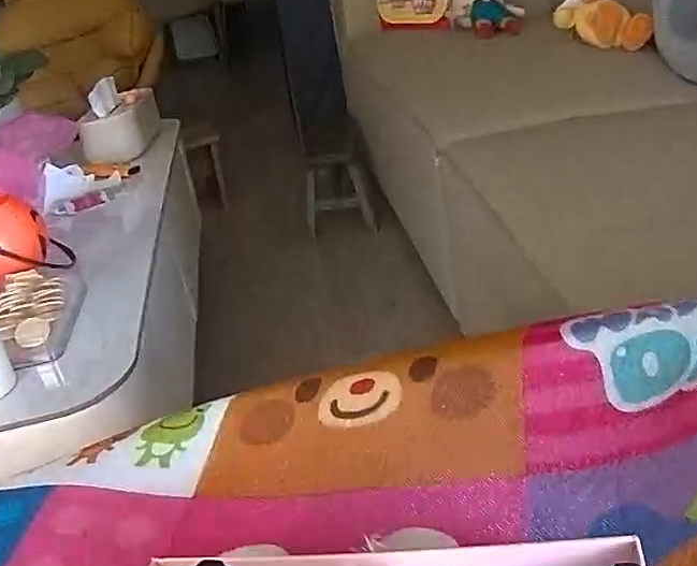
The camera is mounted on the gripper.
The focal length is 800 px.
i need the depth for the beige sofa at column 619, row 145 1116 millimetres.
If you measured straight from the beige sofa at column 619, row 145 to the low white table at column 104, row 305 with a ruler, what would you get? 748 millimetres.
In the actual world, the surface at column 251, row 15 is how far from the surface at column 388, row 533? 4007 millimetres.
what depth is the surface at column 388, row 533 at 384 millimetres.
